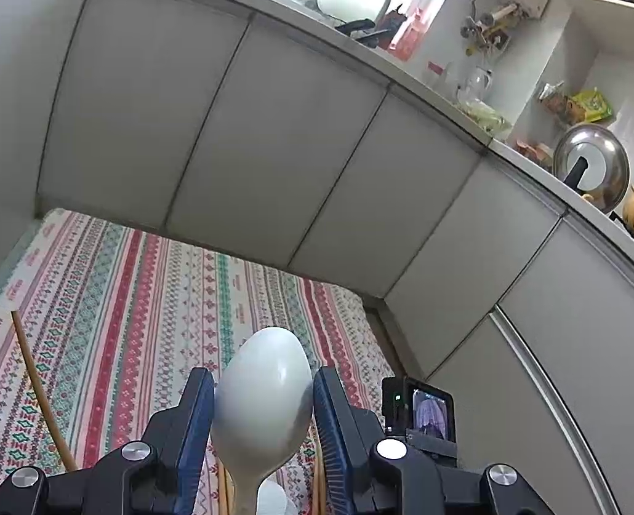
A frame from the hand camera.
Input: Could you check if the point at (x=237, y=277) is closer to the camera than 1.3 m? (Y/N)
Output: Y
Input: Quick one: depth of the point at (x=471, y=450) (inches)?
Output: I'd say 33.9 in.
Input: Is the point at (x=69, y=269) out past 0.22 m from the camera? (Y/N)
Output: Y
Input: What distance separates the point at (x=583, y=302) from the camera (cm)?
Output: 72.3 cm or so.
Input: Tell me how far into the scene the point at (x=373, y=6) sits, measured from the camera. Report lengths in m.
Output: Roughly 1.122 m.
